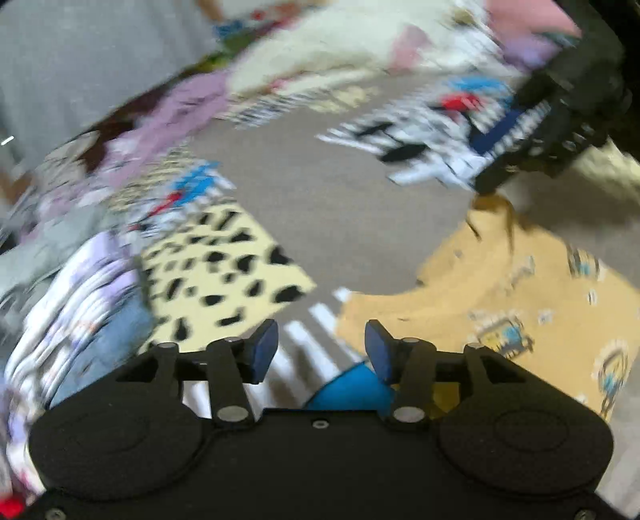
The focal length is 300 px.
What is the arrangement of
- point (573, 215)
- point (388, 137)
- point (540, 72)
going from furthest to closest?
point (388, 137)
point (573, 215)
point (540, 72)

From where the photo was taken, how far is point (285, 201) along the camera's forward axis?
14.47 inches

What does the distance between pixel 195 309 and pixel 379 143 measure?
32.4cm

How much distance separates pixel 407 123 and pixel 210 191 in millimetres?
347

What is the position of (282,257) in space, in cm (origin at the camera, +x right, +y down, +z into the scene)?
(-3.9, 0.0, 29.3)

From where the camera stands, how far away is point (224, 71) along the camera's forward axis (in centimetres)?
109.2

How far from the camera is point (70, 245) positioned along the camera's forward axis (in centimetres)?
49.2

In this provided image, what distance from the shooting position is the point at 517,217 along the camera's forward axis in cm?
20.7

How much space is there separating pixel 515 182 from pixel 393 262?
17.0 cm

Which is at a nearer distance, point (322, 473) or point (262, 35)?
point (322, 473)

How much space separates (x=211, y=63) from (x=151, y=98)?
1.176ft

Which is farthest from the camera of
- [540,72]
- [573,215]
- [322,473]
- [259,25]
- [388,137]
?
[259,25]

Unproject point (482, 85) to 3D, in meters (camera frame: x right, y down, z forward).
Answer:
(0.323, -0.346, 0.461)

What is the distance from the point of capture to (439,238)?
0.800 feet

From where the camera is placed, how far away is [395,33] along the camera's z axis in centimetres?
61.9

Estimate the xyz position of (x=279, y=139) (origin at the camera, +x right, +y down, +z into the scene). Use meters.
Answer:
(-0.083, -0.231, 0.549)

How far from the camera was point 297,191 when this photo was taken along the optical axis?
0.38m

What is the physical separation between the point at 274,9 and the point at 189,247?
1607 millimetres

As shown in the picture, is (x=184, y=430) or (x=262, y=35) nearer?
(x=184, y=430)

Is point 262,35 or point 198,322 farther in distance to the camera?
point 262,35

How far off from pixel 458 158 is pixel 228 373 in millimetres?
343

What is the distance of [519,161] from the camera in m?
0.15

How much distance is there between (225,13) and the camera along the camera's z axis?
43.76 inches
